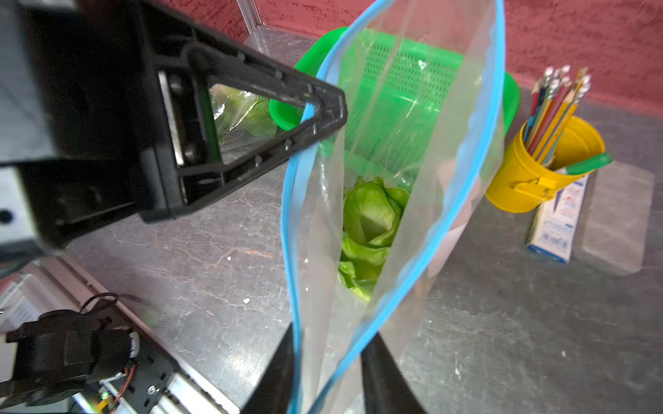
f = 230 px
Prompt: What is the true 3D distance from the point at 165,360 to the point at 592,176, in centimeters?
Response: roughly 72.0 centimeters

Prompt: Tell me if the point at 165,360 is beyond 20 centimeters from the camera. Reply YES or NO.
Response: YES

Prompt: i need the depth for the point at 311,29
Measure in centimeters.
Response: 65.7 centimeters from the camera.

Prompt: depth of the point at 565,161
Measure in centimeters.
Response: 33.0 centimeters or so.

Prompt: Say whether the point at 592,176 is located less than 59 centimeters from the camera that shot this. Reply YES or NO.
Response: YES

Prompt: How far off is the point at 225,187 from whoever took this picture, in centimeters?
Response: Somewhere near 8.7 centimeters.

